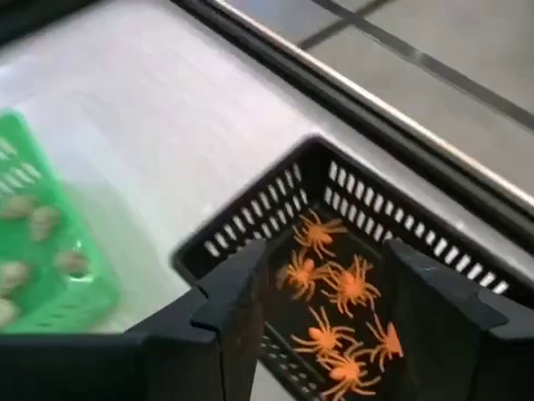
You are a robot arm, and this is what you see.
Question: Tell me whether the jaws would still fall short of the orange spider at pixel [315, 238] once pushed 5.4 centimetres along their axis. (yes/no)
Answer: Yes.

